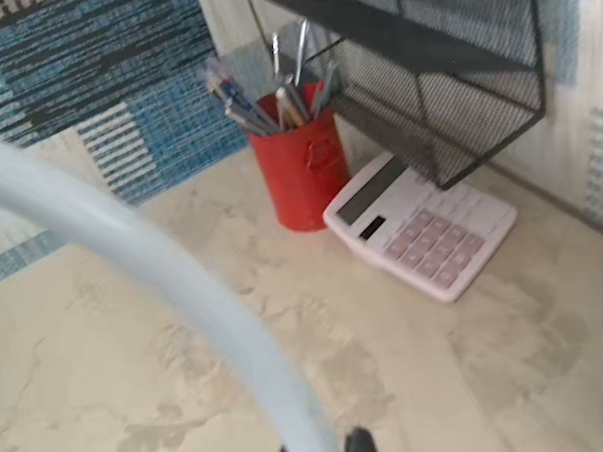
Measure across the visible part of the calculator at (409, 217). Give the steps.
Physical span ≈ 14.9 cm
Endpoints: (348, 184), (488, 260)
Apparent span = √((488 − 348)² + (260 − 184)²) = 159 px
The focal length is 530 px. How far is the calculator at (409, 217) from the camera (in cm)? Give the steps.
Distance = focal length × physical span ÷ apparent span = 530 × 14.9 ÷ 159 = 49.7 cm
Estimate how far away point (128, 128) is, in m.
0.724
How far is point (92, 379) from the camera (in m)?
0.482
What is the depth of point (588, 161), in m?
0.463
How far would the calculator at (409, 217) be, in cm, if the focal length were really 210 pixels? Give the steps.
Distance = focal length × physical span ÷ apparent span = 210 × 14.9 ÷ 159 = 19.7 cm
